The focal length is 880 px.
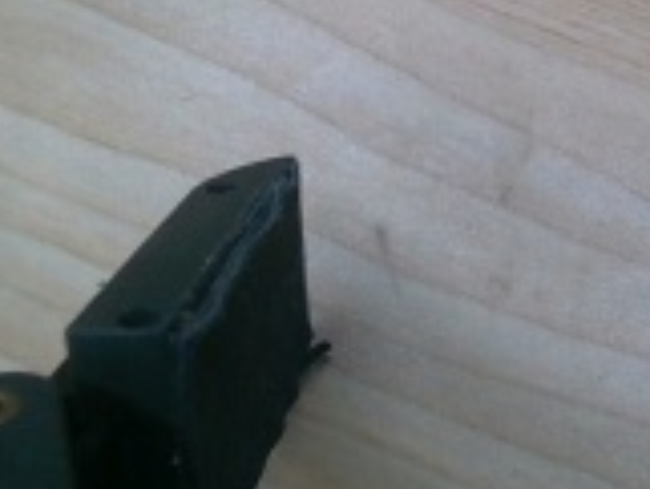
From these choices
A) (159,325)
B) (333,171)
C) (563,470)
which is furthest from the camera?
(333,171)

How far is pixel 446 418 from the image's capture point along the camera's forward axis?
0.336ft

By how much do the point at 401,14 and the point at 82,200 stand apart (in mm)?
50

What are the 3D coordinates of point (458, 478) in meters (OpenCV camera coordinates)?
(0.015, 0.026, 0.100)

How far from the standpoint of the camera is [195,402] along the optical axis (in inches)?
2.61

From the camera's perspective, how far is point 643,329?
10.2cm

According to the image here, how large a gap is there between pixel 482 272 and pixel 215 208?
0.131 feet

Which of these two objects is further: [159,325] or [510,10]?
[510,10]

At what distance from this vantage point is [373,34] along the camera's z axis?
127mm

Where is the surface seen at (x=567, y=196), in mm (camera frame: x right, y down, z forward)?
(31, -6, 111)

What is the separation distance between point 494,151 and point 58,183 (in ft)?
0.19

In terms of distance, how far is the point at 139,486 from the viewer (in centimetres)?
6.8

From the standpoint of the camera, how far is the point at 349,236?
114 mm

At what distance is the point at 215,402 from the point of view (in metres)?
0.07

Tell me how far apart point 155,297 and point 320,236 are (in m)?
0.05

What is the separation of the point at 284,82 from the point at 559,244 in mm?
45

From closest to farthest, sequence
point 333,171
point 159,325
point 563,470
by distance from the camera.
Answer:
point 159,325 < point 563,470 < point 333,171

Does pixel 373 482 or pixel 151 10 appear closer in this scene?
pixel 373 482

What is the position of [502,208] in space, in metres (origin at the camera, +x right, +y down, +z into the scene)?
(0.023, -0.005, 0.112)

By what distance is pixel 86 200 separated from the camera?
0.12 m

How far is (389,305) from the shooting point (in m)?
0.11

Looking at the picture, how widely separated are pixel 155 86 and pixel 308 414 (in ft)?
0.17

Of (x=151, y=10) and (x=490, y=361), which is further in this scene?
(x=151, y=10)
